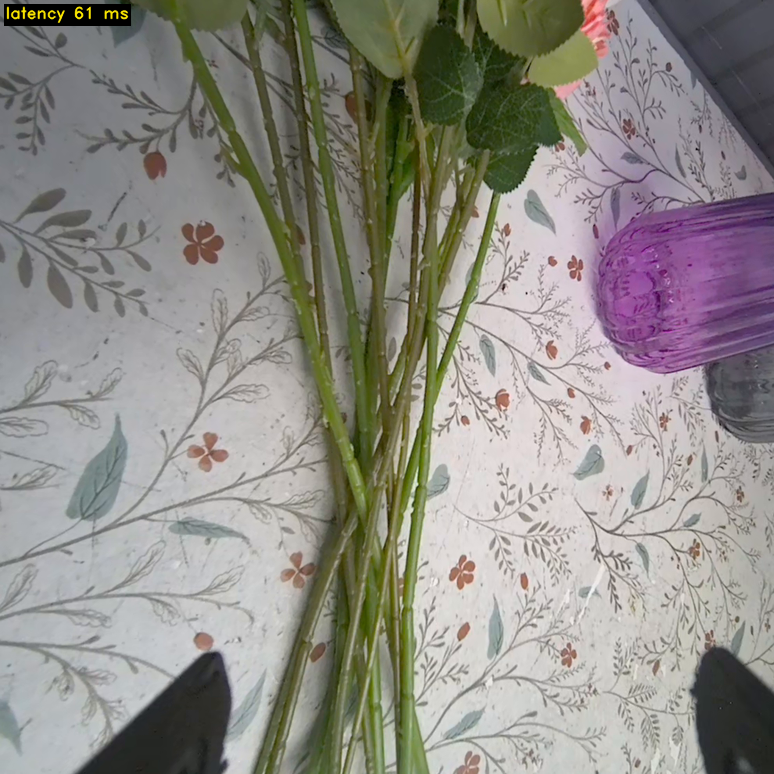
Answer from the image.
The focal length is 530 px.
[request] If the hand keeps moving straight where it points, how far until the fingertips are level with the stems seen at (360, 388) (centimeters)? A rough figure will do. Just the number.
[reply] 15
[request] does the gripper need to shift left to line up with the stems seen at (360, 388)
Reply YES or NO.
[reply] YES.
